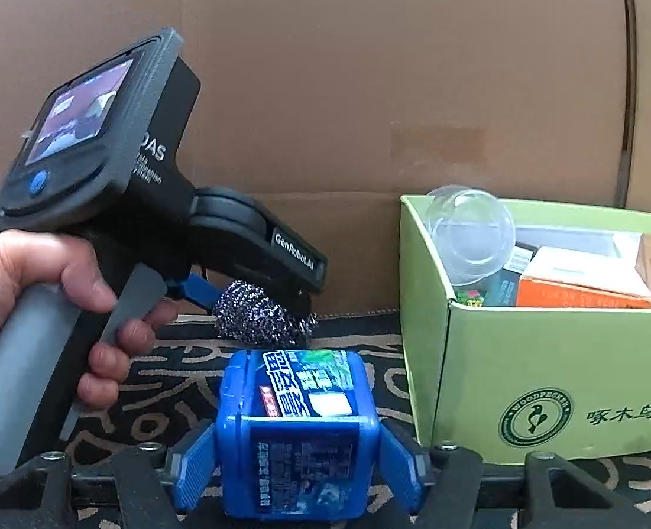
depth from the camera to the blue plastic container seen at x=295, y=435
4.5 inches
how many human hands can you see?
just one
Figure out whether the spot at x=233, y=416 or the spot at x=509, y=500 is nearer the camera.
the spot at x=509, y=500
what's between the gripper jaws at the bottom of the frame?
a blue plastic container with a label
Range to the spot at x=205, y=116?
10.6 inches
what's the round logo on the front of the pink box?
The box is green, not pink, and its round logo shows a dark bird-like figure.
